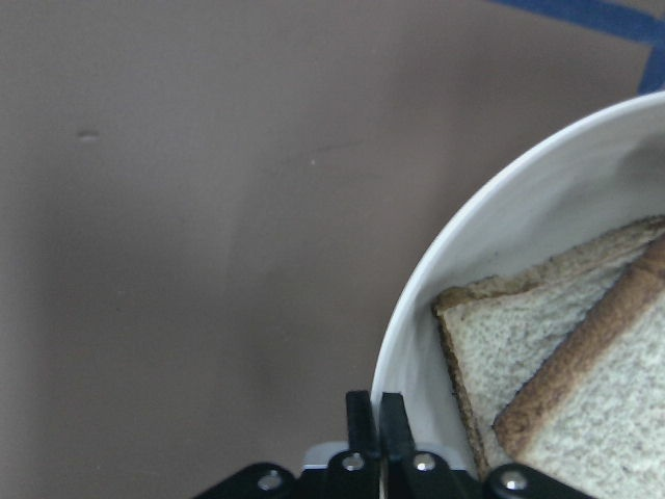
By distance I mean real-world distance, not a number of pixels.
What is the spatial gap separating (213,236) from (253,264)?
0.055 feet

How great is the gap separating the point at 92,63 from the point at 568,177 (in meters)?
0.17

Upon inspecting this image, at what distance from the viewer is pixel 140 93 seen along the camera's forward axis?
0.15 metres

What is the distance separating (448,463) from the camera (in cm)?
11.6

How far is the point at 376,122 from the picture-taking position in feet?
0.53

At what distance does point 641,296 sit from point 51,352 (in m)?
0.21

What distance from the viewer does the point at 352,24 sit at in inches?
5.96

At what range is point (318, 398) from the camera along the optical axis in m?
0.19

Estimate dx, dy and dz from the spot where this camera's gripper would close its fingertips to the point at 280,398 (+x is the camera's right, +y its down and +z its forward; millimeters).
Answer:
(-34, -1, 25)

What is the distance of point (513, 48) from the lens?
15.7 cm

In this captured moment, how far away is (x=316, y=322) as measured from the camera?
0.18m

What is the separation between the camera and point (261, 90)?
0.508 ft

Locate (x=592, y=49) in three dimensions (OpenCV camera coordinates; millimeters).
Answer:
(85, -67, 159)

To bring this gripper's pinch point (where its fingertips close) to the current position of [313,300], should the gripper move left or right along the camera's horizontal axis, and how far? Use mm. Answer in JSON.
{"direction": "left", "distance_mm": 20}

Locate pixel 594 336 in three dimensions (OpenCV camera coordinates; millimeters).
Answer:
(93, 30, 173)

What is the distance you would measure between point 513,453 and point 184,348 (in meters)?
0.13

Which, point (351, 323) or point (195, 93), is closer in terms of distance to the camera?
point (195, 93)

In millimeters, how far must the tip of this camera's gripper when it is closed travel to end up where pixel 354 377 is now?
27

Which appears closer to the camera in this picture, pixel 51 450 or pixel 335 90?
pixel 335 90

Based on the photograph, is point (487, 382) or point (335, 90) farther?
point (487, 382)

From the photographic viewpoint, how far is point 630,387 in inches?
6.77

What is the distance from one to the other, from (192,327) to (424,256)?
0.289 ft

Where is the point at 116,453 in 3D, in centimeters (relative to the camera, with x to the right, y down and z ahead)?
(-8.5, 7.8, 18.6)

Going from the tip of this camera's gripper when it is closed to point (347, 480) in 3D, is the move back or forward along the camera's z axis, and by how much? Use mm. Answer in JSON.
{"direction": "back", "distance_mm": 54}
